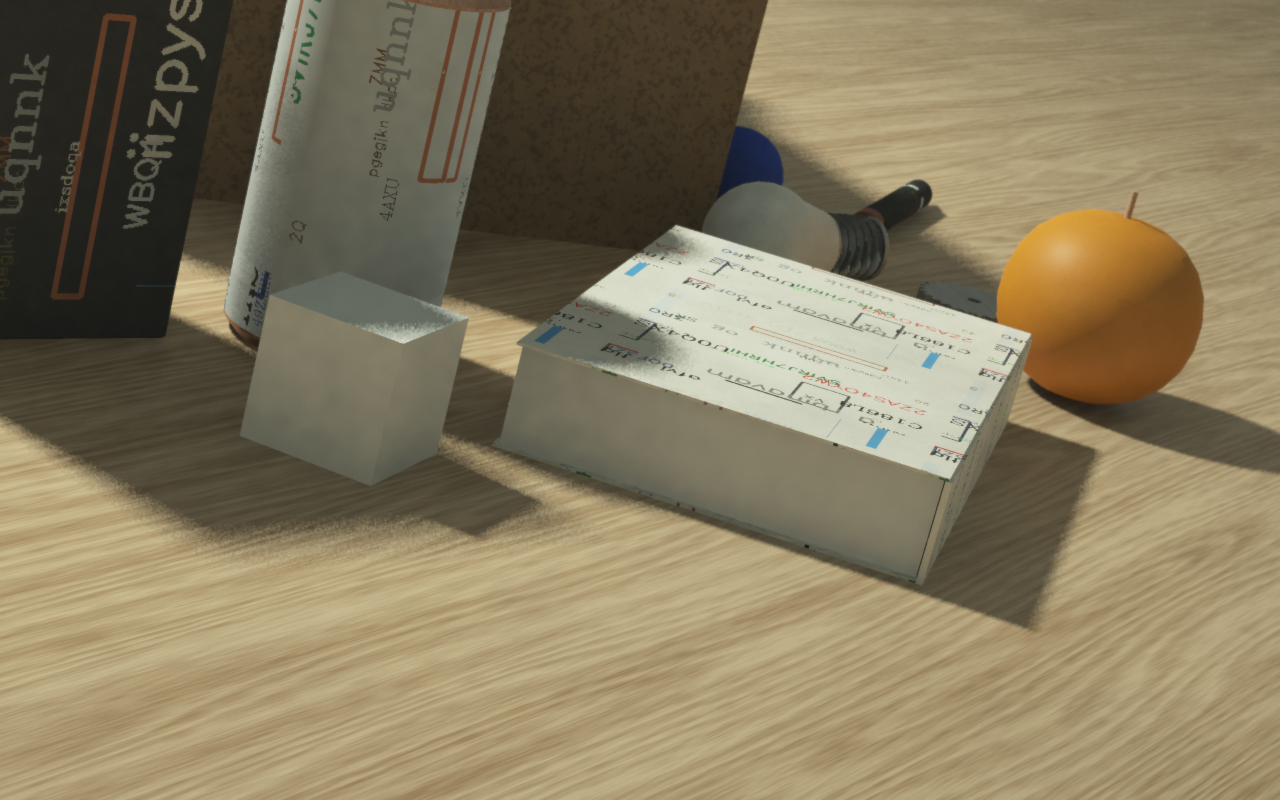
From where this photo was taken, how far away is the block near (353, 376)?
A: 75 centimetres B: 151 centimetres C: 37 centimetres
A
I want to know how far the bulb near (799, 230) is from the book near (771, 398).
A: 22 centimetres B: 33 centimetres C: 15 centimetres
A
How far would I have to move to get from the block near (353, 376) to the marker near (900, 203) in a straight line?
A: 111 centimetres B: 51 centimetres C: 23 centimetres D: 242 centimetres
B
Which has the larger depth value, the bulb near (799, 230) or the marker near (900, 203)?
A: the bulb B: the marker
B
